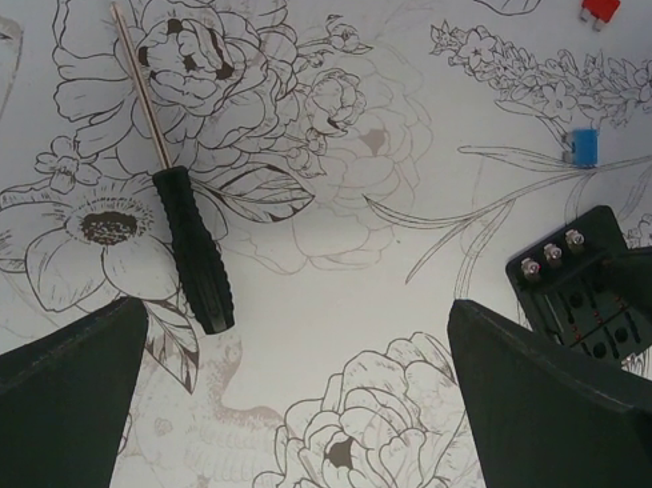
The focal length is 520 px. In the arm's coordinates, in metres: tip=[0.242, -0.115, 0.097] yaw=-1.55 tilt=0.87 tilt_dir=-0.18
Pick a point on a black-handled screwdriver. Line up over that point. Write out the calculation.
Black-handled screwdriver: at (204, 283)
Spot straight below the gripper: (241, 279)
Gap right in the image ≈ -0.017 m
Gap up in the image ≈ 0.000 m
Image right, in the arm's axes = (cos(yaw), sin(yaw)) = (cos(-1.55), sin(-1.55)) = (0.021, -1.000)
Image up, in the arm's axes = (-sin(yaw), cos(yaw)) = (1.000, 0.021)
Move = gap right × image right + gap up × image up = -0.017 × (0.021, -1.000) + 0.000 × (1.000, 0.021) = (0.000, 0.017) m
New position = tip + move = (0.242, -0.115) + (0.000, 0.017) = (0.242, -0.098) m
Length of the move = √(0.000² + 0.017²) = 0.017 m
Lined up to begin with (within 0.02 m)? 0.017 < 0.02, so yes
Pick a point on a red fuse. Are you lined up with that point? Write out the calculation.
Red fuse: at (602, 4)
Spot straight below the gripper: (241, 279)
Gap right in the image ≈ 0.192 m
Gap up in the image ≈ 0.142 m
Image right, in the arm's axes = (cos(yaw), sin(yaw)) = (cos(-1.55), sin(-1.55)) = (0.021, -1.000)
Image up, in the arm's axes = (-sin(yaw), cos(yaw)) = (1.000, 0.021)
Move = gap right × image right + gap up × image up = 0.192 × (0.021, -1.000) + 0.142 × (1.000, 0.021) = (0.146, -0.189) m
New position = tip + move = (0.242, -0.115) + (0.146, -0.189) = (0.388, -0.304) m
Length of the move = √(0.146² + (-0.189)²) = 0.239 m
Lined up (within 0.02 m)? 0.239 ≥ 0.02, so no
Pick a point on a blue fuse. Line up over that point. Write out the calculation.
Blue fuse: at (582, 140)
Spot straight below the gripper: (241, 279)
Gap right in the image ≈ 0.181 m
Gap up in the image ≈ 0.070 m
Image right, in the arm's axes = (cos(yaw), sin(yaw)) = (cos(-1.55), sin(-1.55)) = (0.021, -1.000)
Image up, in the arm's axes = (-sin(yaw), cos(yaw)) = (1.000, 0.021)
Move = gap right × image right + gap up × image up = 0.181 × (0.021, -1.000) + 0.070 × (1.000, 0.021) = (0.074, -0.180) m
New position = tip + move = (0.242, -0.115) + (0.074, -0.180) = (0.316, -0.295) m
Length of the move = √(0.074² + (-0.180)²) = 0.195 m
Lined up to begin with (within 0.02 m)? 0.195 ≥ 0.02, so no
